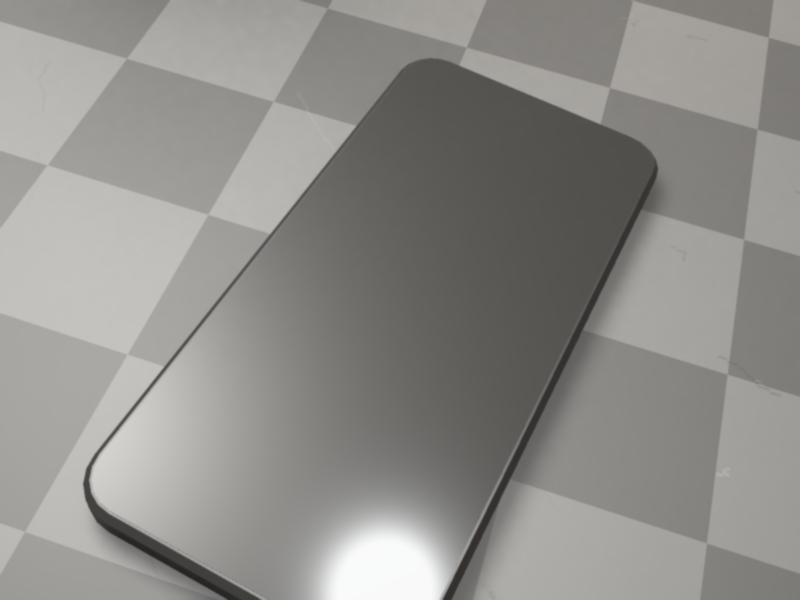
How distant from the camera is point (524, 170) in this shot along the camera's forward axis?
0.824 ft

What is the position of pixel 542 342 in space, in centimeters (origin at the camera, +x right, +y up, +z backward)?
(3.3, -1.0, -22.0)

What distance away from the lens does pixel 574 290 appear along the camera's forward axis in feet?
0.754

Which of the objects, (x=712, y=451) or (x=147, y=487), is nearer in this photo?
(x=147, y=487)

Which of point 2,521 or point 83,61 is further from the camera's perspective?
point 83,61

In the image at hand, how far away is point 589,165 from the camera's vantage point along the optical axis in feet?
0.835

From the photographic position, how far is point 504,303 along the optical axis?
22.6cm

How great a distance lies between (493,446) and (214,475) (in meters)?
0.058

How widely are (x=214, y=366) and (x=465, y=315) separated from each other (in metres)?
0.058

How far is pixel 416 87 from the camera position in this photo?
26.6 centimetres

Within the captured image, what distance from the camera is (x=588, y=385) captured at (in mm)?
224

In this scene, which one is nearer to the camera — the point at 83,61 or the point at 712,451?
the point at 712,451

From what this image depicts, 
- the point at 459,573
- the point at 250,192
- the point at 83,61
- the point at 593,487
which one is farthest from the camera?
the point at 83,61

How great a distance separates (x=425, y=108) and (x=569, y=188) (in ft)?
0.149

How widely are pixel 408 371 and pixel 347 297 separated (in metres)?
0.024

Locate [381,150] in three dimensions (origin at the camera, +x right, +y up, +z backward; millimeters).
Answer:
(-5, 39, -250)

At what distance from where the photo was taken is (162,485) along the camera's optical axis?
0.191 m

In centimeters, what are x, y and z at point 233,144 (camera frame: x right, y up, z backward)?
(-4.5, 4.2, -25.8)

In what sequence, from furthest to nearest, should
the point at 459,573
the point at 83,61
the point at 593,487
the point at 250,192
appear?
the point at 83,61 → the point at 250,192 → the point at 593,487 → the point at 459,573

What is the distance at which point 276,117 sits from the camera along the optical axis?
26.5 centimetres

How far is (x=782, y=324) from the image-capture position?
0.240 m

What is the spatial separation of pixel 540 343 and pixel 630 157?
6.8 centimetres

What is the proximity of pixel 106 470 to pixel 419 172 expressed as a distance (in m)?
0.108
